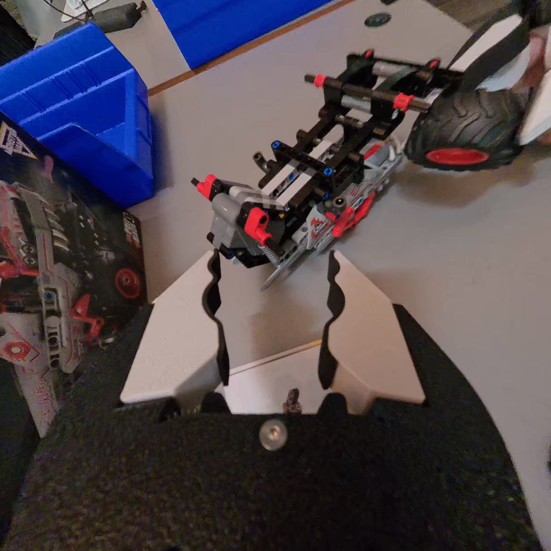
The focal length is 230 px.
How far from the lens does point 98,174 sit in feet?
0.791

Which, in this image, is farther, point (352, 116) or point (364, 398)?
point (352, 116)

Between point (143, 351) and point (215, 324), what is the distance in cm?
2.3

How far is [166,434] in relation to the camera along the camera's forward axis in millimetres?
50

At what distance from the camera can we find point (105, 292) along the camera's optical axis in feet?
0.599

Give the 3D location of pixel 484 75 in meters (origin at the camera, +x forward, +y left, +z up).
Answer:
(0.153, -0.138, 0.132)

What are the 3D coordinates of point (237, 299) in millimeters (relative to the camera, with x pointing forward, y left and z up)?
(212, 35, -22)

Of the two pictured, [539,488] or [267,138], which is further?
[267,138]

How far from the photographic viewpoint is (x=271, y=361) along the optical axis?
0.185 meters

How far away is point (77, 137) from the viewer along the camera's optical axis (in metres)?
0.202

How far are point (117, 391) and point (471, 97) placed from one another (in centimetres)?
18.6

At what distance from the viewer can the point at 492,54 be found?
0.478 ft

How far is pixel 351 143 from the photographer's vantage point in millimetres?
147

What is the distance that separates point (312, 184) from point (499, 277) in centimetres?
15.6

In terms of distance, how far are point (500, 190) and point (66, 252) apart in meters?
0.344

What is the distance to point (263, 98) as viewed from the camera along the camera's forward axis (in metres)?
0.317

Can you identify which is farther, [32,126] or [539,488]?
[32,126]

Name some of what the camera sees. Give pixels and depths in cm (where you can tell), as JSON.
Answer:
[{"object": "toy car", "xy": [313, 190], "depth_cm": 14.4}, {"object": "thin black axle", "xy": [369, 92], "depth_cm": 13.5}, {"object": "grey table", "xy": [447, 298], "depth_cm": 17.3}, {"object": "blue bin", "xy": [80, 119]}]
